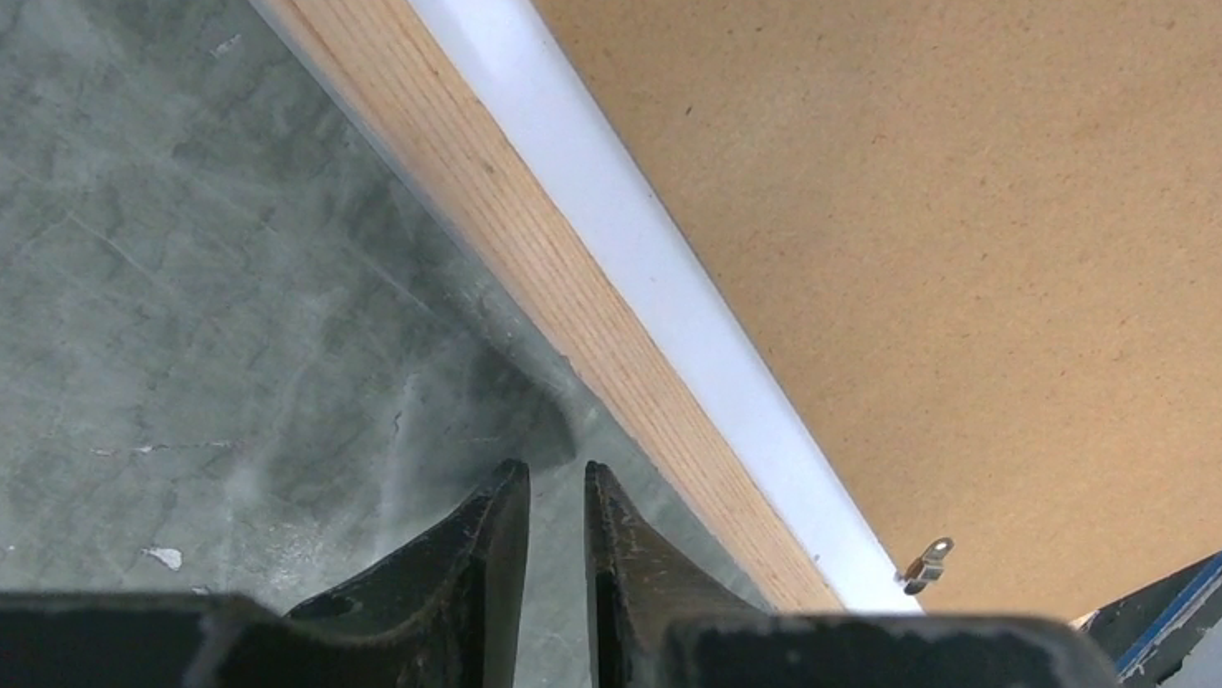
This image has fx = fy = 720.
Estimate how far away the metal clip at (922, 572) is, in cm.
22.2
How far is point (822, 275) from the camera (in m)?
0.163
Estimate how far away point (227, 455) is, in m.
0.126
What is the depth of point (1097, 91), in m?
0.154
